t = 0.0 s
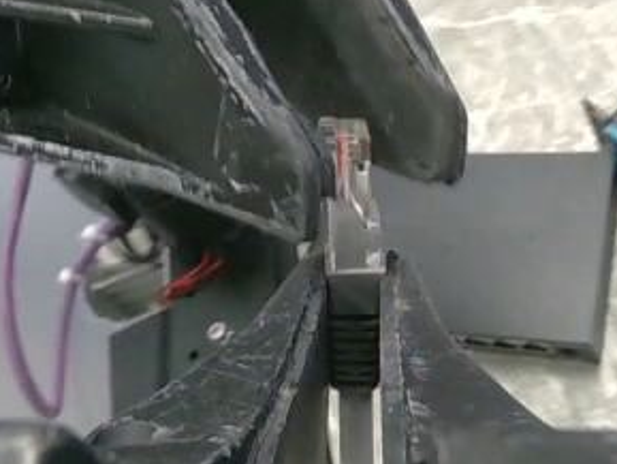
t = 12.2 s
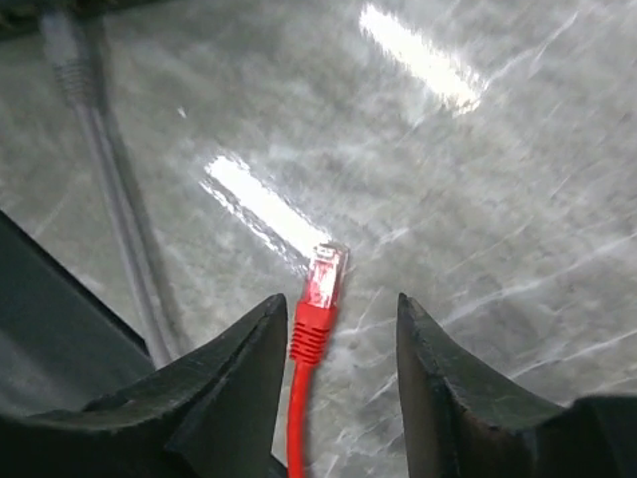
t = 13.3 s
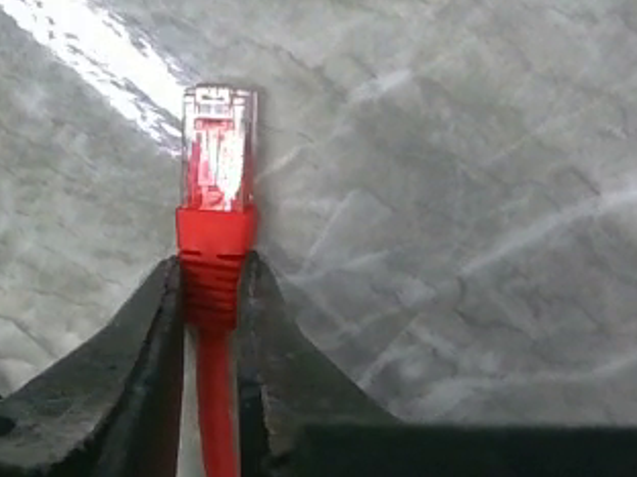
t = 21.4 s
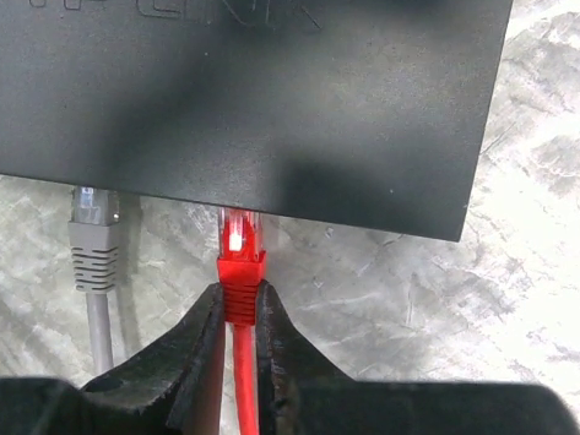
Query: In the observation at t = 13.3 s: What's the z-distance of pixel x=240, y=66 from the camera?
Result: 14.2 cm
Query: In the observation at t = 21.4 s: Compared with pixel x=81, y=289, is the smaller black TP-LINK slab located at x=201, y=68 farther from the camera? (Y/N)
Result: N
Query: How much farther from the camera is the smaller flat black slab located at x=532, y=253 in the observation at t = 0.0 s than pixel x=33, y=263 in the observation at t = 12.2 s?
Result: 17.2 cm
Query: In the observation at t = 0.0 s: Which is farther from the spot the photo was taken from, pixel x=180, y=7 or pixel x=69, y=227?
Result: Pixel x=69, y=227
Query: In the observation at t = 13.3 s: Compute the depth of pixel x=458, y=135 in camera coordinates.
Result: 14.3 cm
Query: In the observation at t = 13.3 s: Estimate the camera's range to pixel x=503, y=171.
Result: 14.4 cm
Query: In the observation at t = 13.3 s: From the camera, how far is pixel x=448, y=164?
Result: 14.4 cm
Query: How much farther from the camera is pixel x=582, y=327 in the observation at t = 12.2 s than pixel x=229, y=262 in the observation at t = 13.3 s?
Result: 3.4 cm
